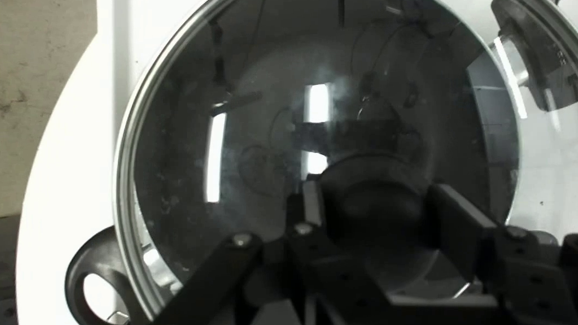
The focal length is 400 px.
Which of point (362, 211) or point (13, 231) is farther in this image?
point (13, 231)

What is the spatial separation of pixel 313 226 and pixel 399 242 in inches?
1.84

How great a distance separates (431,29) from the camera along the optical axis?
216 millimetres

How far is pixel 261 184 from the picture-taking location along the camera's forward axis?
22.2cm

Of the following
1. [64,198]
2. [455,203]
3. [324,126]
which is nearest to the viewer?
[455,203]

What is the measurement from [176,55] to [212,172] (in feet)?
0.218

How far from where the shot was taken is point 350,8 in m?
0.215

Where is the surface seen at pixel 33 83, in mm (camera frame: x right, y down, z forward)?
(-681, -211, 1092)

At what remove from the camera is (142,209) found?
0.226 m

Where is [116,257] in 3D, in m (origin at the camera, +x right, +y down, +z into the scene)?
(-0.114, 0.063, 0.270)

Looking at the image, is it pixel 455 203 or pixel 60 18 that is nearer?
pixel 455 203

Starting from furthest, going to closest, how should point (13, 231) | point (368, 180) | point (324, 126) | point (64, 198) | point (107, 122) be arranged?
point (13, 231) > point (64, 198) > point (107, 122) > point (324, 126) > point (368, 180)

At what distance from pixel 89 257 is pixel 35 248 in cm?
17.2

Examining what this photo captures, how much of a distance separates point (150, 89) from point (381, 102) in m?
0.124

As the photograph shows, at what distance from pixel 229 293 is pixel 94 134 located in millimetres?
323

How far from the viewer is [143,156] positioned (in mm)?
225

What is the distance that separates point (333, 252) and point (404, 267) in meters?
0.061

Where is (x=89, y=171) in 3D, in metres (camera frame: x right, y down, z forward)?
(-0.185, 0.009, 0.380)

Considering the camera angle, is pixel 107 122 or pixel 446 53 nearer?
pixel 446 53

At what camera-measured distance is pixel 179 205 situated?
0.227m

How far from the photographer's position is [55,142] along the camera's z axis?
0.376 meters

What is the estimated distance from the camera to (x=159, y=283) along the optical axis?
22.3cm

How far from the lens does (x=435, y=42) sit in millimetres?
217
